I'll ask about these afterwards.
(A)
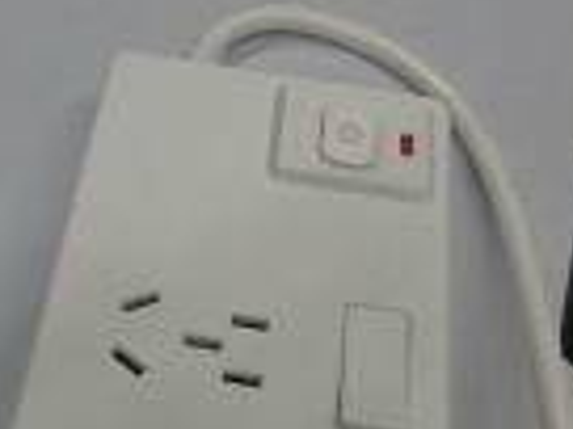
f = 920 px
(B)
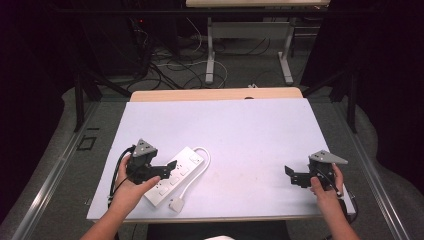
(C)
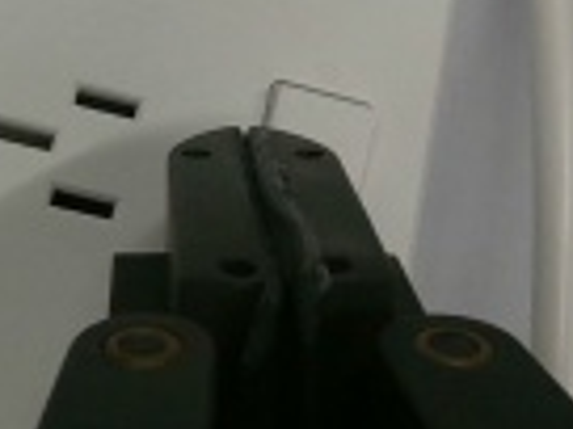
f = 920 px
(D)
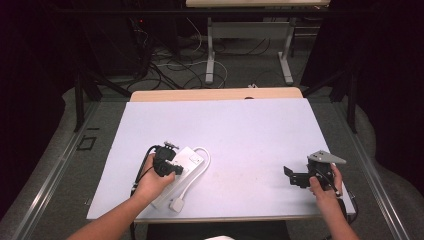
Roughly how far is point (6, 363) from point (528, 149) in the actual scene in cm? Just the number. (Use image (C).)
9.2
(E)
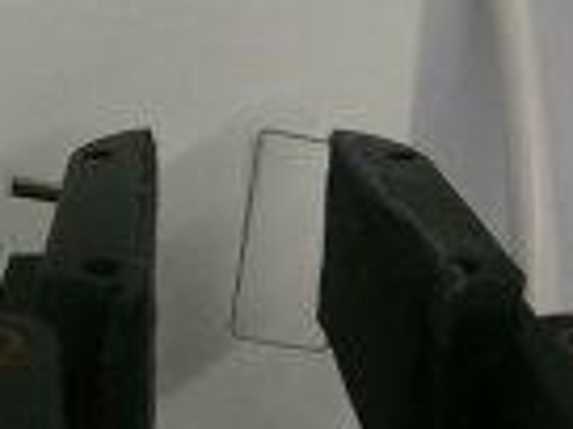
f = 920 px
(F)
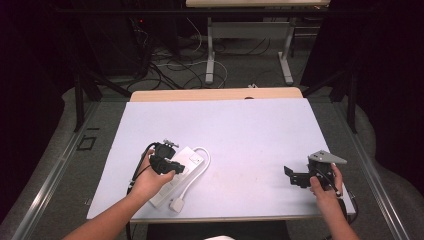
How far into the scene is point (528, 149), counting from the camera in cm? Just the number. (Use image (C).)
15.5
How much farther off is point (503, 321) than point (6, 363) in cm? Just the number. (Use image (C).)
4.6
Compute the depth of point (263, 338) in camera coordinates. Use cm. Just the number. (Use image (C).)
7.9
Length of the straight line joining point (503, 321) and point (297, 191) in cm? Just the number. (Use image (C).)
7.2
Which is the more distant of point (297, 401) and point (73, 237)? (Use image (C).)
point (73, 237)
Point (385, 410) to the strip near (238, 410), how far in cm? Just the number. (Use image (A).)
2.9
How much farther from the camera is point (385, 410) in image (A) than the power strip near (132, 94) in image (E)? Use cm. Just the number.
5.8
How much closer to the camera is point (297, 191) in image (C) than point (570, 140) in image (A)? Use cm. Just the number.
17.7
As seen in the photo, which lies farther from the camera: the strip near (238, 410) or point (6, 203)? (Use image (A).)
point (6, 203)
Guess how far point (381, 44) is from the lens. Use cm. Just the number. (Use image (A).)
26.8
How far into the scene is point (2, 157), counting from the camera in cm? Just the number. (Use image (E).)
12.2
